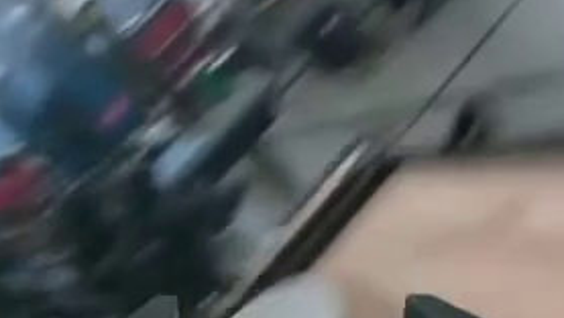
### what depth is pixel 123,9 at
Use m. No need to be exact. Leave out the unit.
4.3

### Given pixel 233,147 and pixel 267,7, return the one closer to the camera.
pixel 233,147

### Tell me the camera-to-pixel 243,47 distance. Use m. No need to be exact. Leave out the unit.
4.5

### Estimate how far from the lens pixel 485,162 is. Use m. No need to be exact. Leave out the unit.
0.7

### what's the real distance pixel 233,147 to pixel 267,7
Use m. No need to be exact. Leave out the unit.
3.4

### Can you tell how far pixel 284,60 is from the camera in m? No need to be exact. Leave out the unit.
4.6

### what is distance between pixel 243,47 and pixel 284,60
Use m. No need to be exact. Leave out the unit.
0.3

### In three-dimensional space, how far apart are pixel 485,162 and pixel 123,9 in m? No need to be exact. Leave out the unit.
3.9

